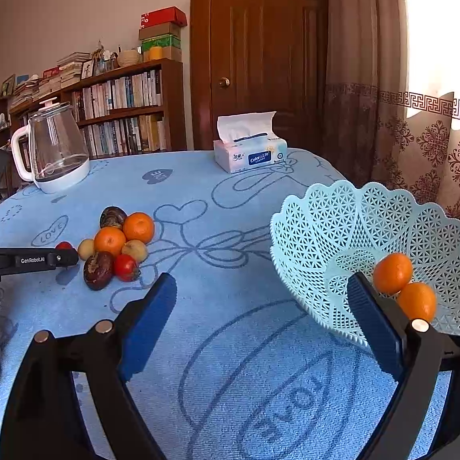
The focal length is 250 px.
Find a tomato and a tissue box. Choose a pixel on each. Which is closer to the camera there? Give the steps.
Tomato: at (125, 268), depth: about 20.7 cm
Tissue box: at (247, 144), depth: about 44.9 cm
Depths: 20.7 < 44.9
Closer: tomato
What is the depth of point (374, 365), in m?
0.14
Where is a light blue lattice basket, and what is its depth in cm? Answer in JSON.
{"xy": [332, 234], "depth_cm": 26.1}
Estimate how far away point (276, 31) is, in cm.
112.4
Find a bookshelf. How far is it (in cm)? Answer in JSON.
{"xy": [172, 104], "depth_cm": 119.1}
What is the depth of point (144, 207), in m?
0.34
